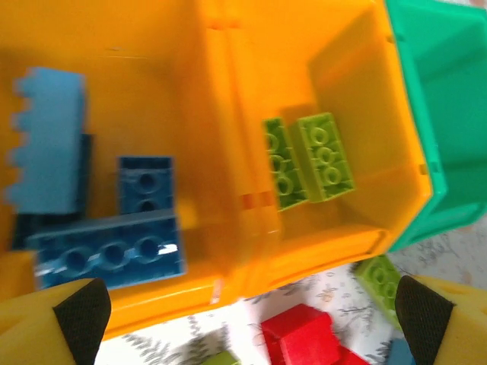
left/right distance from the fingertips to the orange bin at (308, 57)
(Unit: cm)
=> right 4.9
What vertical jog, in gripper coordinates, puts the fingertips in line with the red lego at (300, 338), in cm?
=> down 9.8
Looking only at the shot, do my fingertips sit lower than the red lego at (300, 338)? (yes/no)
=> no
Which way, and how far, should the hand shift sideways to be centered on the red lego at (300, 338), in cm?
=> right 3.2
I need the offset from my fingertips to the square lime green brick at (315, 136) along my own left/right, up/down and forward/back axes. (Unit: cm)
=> right 5.1, up 0.4 and forward 15.2
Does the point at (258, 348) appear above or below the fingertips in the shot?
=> below
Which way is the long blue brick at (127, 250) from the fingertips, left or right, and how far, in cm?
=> left 5.9
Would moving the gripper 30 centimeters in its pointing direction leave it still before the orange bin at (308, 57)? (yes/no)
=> no
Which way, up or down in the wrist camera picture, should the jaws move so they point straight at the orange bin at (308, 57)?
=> up
